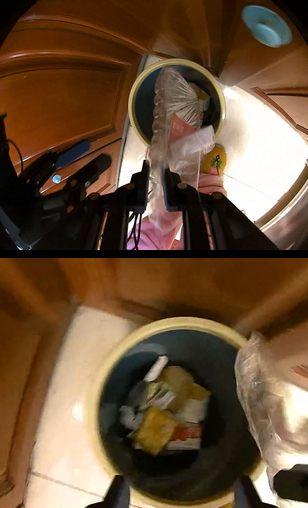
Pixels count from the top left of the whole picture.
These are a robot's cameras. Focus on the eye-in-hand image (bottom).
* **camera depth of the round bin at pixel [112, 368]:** 31.8 cm
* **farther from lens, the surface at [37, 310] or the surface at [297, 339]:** the surface at [37, 310]
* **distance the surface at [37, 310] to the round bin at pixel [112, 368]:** 15.0 cm
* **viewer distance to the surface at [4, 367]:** 30.0 cm
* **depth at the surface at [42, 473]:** 50.7 cm
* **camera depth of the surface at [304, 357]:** 32.9 cm
